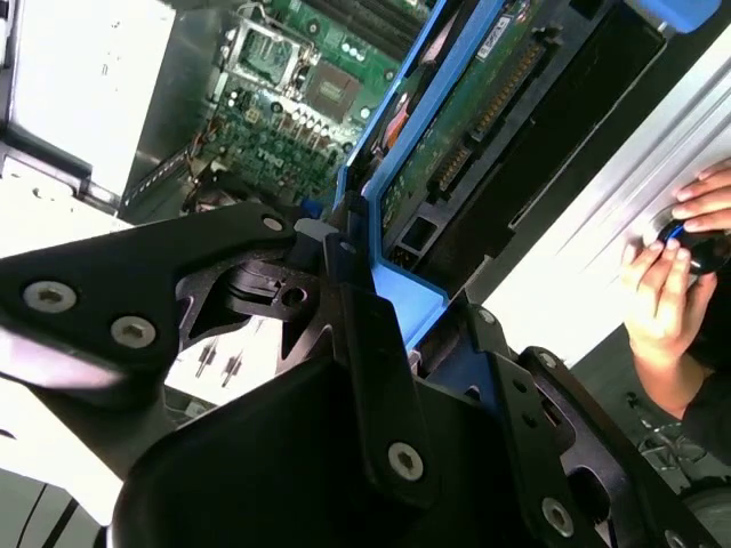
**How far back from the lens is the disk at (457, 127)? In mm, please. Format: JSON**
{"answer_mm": 121}

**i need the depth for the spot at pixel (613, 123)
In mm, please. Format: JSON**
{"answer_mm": 257}

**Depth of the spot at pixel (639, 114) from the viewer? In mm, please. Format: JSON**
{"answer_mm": 254}

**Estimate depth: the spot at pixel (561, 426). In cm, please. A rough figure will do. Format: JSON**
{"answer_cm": 11}

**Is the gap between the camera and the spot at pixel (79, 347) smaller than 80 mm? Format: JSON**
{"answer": true}

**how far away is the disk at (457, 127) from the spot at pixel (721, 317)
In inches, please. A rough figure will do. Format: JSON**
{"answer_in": 32}

